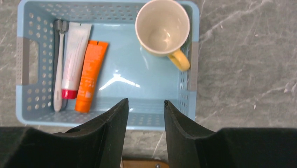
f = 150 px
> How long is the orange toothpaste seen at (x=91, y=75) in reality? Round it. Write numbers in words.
Six inches.
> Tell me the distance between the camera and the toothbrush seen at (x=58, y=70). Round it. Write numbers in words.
Twelve inches.
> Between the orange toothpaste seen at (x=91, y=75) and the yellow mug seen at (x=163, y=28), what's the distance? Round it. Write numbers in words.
Seven inches.
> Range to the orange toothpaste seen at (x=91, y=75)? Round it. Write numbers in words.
Twelve inches.
